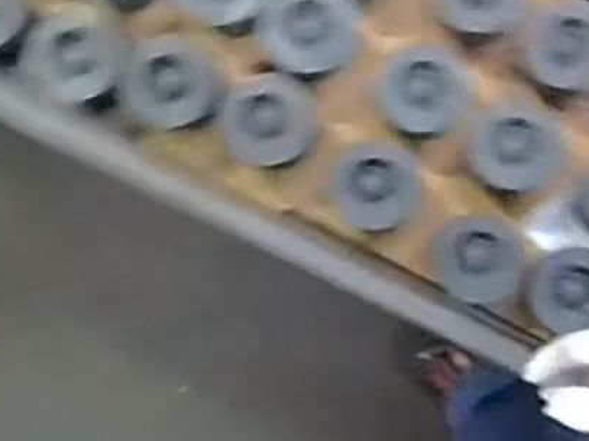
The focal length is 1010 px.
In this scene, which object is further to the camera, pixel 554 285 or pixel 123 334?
pixel 123 334

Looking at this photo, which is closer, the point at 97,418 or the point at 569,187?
the point at 569,187

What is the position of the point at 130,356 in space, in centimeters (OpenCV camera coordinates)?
(-22.6, 18.9, 141.7)

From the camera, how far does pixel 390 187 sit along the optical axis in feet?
3.297

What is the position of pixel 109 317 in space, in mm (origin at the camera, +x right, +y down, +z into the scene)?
(-255, 135, 1421)

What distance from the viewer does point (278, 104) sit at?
102.1cm

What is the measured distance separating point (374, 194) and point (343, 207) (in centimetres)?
3.7

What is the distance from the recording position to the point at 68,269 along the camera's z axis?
1.422 m

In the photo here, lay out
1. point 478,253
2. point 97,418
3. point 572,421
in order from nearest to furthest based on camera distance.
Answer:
1. point 572,421
2. point 478,253
3. point 97,418

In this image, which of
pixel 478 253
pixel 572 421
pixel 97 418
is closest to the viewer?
pixel 572 421

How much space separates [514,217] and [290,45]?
30.0 cm

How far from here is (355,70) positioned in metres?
1.060

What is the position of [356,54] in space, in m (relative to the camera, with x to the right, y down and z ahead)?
(0.065, -0.173, 1.060)

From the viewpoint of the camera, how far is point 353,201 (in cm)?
102.8

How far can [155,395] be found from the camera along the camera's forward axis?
1.410 metres

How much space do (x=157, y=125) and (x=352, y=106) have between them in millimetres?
202

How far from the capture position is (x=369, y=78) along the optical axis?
3.456 ft

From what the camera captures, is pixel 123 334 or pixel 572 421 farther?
pixel 123 334

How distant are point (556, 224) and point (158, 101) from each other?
43.0cm

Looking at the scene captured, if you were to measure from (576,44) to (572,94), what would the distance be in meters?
0.054

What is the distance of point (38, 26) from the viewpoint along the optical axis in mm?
1021

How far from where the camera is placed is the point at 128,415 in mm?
1410

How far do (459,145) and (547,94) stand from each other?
0.108 metres
